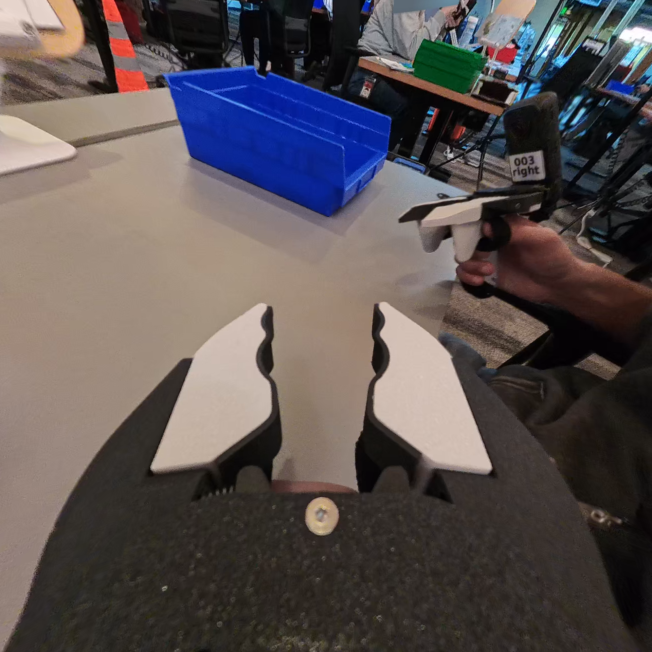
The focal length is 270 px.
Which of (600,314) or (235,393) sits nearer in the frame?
(235,393)

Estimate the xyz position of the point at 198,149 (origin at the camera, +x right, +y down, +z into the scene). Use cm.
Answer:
(-20.6, -28.4, 44.0)

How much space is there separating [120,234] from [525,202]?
1.420ft

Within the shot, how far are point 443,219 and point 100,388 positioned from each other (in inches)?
12.90

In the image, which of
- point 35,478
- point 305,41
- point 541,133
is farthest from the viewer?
point 305,41

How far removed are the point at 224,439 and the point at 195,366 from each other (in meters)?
0.031

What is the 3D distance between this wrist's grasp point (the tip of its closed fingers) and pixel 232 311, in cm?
16.1

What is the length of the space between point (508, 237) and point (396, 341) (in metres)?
0.267

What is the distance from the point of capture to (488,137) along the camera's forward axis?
2.201 meters

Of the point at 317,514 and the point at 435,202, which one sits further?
the point at 435,202

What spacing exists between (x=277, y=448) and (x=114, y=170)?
49.6cm

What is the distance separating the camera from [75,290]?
0.836ft

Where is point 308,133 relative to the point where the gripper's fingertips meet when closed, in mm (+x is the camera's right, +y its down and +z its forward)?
(-20, -231, 200)

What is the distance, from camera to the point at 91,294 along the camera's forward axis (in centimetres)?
25.6

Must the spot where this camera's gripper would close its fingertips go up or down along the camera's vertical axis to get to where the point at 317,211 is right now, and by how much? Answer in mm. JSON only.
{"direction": "up", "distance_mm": 168}

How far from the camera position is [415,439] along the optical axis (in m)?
0.066

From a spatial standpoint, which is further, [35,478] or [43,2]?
[43,2]

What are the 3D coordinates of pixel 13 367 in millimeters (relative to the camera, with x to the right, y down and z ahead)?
(-232, 31, 203)

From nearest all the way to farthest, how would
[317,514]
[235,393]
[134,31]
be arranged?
[317,514] < [235,393] < [134,31]

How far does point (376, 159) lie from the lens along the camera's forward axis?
474 millimetres

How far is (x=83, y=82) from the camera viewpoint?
2.315 m

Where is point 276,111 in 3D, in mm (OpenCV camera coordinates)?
(-97, -417, 532)

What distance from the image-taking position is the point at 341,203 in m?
0.396

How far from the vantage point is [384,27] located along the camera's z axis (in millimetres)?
1643

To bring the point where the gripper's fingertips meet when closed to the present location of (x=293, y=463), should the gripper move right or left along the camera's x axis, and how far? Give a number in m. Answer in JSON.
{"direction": "left", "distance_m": 0.023}

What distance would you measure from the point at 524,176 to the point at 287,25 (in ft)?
12.017

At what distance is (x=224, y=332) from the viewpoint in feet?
0.341
